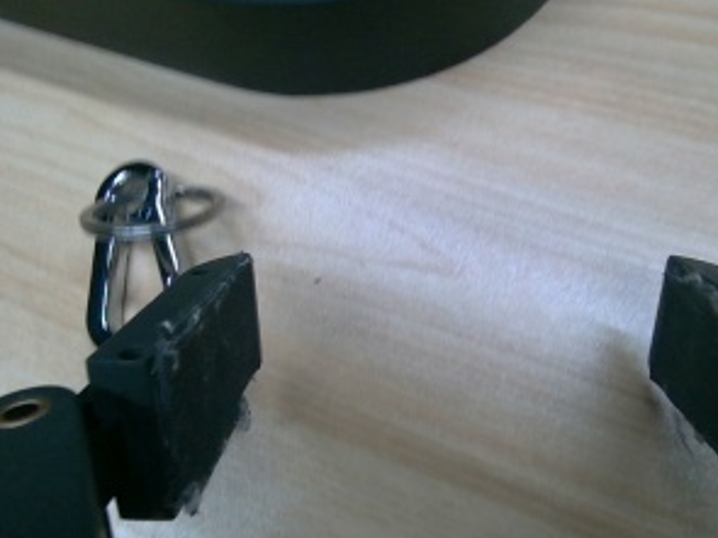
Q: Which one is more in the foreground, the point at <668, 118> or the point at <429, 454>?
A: point at <429, 454>
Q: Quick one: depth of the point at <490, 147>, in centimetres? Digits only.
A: 12.8
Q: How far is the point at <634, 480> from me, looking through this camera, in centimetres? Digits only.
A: 9.5
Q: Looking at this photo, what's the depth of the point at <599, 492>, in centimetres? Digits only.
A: 9.5
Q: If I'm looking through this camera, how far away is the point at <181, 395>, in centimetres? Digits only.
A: 6.4
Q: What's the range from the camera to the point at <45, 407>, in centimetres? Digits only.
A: 6.0
